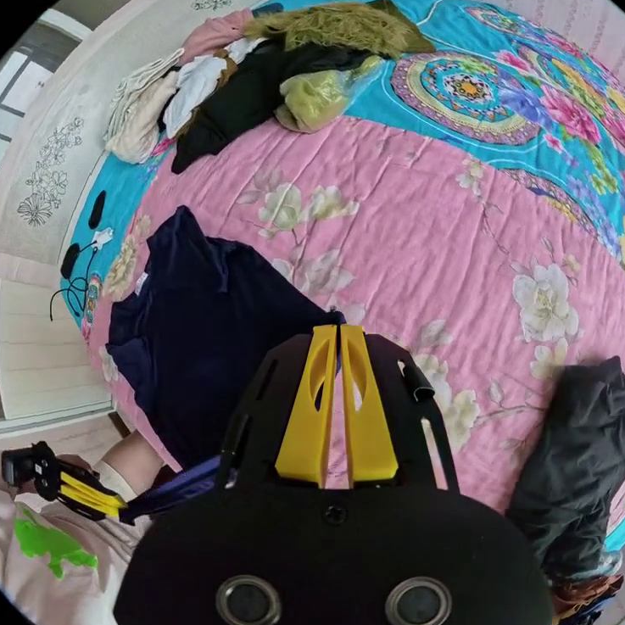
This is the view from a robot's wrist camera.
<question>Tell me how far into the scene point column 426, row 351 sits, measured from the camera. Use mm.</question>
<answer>It's 306 millimetres away.</answer>
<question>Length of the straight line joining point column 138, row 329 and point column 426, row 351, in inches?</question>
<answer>About 23.1 inches apart.</answer>
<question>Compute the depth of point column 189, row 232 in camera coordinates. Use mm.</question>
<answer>It's roughly 440 millimetres from the lens.</answer>
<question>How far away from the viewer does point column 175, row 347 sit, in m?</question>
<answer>Its depth is about 0.436 metres.</answer>
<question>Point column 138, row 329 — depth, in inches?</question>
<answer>It's roughly 18.6 inches from the lens.</answer>
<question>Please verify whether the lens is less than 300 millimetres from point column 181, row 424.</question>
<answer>no</answer>
